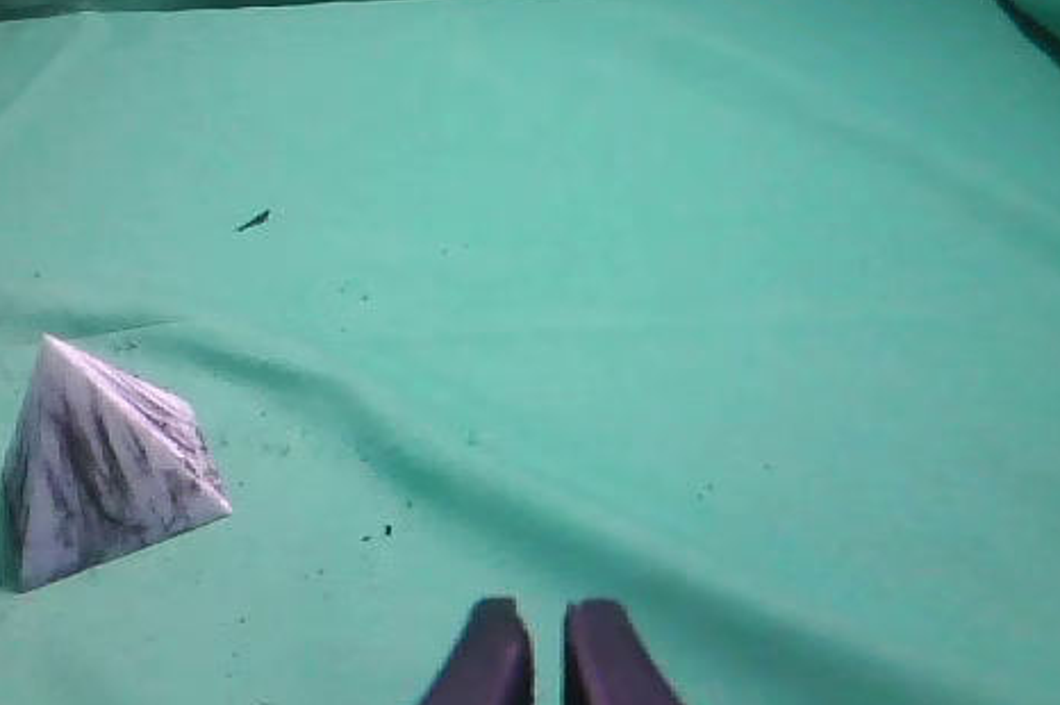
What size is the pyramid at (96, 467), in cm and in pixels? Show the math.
True span ≈ 6.6 cm
Edge pixels: (48, 338), (127, 551)
Span in pixels = √((127 - 48)² + (551 - 338)²) = 227 px
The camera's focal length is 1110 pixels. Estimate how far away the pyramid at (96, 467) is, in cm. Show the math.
Depth = focal length × true span / span in pixels = 1110 × 6.6 / 227 = 32.3 cm
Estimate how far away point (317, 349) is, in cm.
39.6
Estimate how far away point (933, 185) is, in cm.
44.9
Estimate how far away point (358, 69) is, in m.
0.594
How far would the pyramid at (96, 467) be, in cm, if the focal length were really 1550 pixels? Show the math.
Depth = focal length × true span / span in pixels = 1550 × 6.6 / 227 = 45.1 cm
